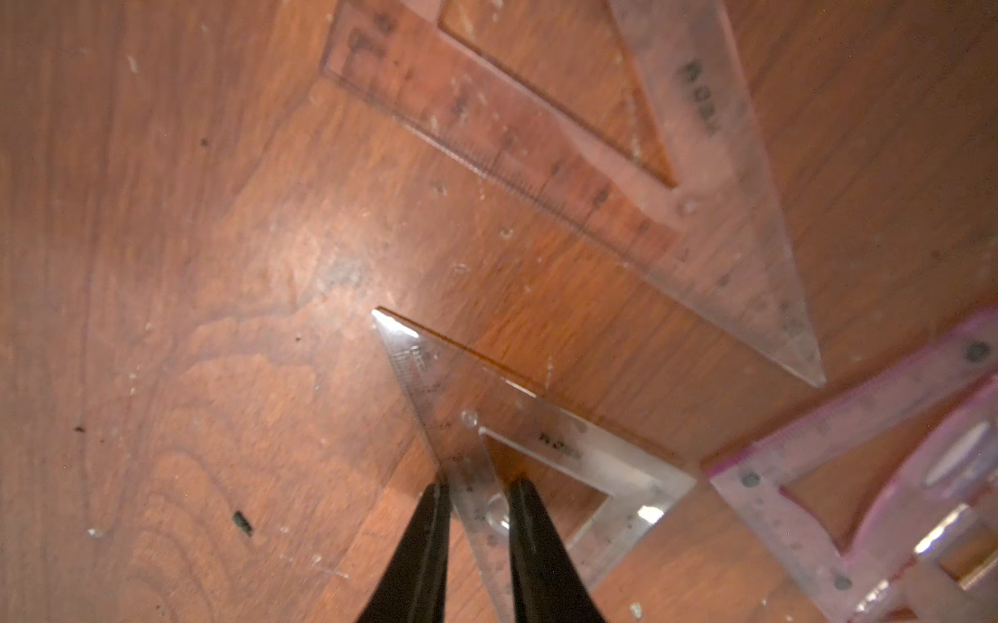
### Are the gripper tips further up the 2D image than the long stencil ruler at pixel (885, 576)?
Yes.

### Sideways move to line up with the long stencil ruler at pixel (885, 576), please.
Right 11.4 centimetres.

